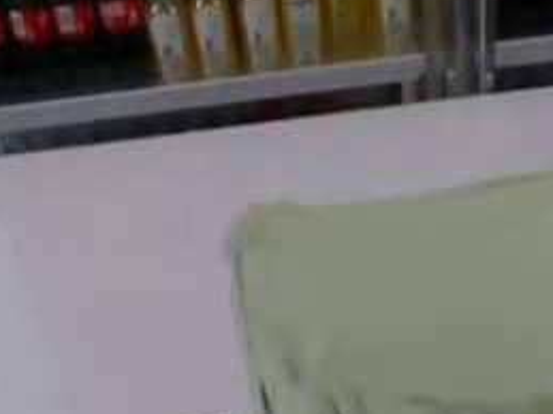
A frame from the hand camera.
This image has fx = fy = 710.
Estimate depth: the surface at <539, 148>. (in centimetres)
57.0
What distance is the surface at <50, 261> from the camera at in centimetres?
49.7
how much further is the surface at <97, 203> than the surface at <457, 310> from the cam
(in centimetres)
18.9
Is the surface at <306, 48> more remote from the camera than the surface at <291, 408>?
Yes
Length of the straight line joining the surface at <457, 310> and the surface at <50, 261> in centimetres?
28.3
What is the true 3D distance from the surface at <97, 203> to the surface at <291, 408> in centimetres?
30.5
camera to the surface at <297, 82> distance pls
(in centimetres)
114.3
